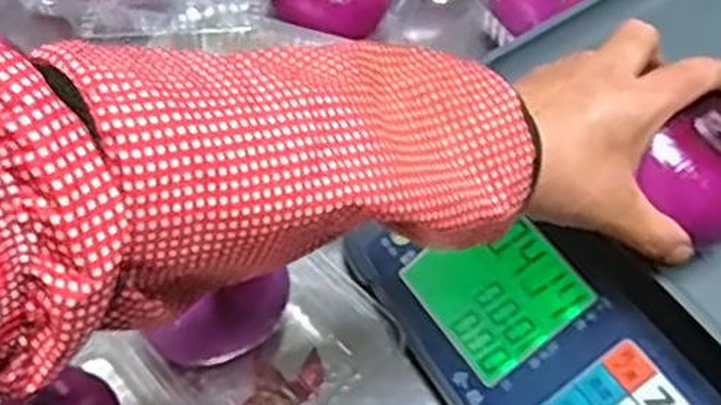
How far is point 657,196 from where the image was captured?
42.3 centimetres

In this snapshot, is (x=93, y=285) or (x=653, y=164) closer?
(x=93, y=285)

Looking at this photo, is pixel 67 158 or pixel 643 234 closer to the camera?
pixel 67 158

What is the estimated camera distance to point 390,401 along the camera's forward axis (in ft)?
1.780

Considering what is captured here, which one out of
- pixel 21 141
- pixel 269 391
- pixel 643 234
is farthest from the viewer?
pixel 269 391

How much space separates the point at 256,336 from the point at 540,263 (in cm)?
17.6

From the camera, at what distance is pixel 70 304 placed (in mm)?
227

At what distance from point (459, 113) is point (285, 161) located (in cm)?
10.4

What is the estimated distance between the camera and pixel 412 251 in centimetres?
54.9

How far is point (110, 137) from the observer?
24.1 cm

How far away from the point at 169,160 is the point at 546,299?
32.0cm

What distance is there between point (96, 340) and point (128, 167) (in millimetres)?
324

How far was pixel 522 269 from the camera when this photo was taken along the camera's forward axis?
0.520m

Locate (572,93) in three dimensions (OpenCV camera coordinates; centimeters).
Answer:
(9.9, -5.2, 40.3)

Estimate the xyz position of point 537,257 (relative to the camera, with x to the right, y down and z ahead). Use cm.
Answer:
(10.4, 3.2, 51.7)

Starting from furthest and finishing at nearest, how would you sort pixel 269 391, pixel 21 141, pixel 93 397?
pixel 269 391, pixel 93 397, pixel 21 141

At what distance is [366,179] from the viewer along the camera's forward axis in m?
0.289

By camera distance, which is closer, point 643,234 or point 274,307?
point 643,234

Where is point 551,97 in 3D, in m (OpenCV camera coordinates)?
(0.089, -0.050, 0.402)

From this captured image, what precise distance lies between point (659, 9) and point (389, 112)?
30.5 centimetres

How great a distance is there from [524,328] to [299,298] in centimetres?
14.9

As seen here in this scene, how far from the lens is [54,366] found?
25.2cm

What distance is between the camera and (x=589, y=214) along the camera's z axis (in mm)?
400
